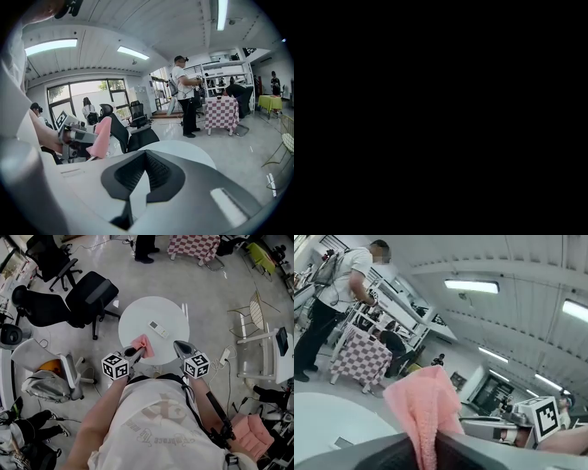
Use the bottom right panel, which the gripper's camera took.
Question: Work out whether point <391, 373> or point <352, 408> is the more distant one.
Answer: point <391, 373>

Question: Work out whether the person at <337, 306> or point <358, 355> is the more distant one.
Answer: point <358, 355>

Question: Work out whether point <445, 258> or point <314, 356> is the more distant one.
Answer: point <445, 258>

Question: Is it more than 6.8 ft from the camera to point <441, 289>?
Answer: yes

